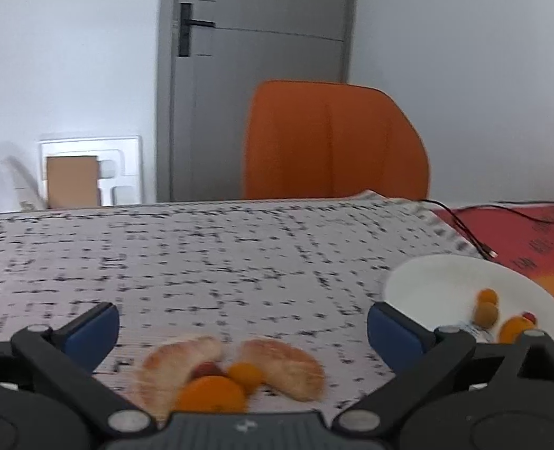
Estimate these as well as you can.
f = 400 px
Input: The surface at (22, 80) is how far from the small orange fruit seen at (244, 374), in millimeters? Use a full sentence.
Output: A string stretched from the small orange fruit seen at (244, 374) to the surface at (22, 80) would measure 1675 millimeters.
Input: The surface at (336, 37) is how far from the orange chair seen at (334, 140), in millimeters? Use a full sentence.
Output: A string stretched from the orange chair seen at (334, 140) to the surface at (336, 37) would measure 1070 millimeters.
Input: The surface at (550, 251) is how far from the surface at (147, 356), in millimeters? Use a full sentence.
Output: A string stretched from the surface at (147, 356) to the surface at (550, 251) would measure 612 millimeters.
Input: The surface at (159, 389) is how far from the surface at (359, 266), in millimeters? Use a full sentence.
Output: A string stretched from the surface at (359, 266) to the surface at (159, 389) would measure 266 millimeters.
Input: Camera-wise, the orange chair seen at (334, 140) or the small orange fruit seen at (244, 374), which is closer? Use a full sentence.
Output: When the orange chair seen at (334, 140) and the small orange fruit seen at (244, 374) are compared by distance to the camera, the closer is the small orange fruit.
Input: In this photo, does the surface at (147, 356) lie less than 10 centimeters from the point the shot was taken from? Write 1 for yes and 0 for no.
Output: 0
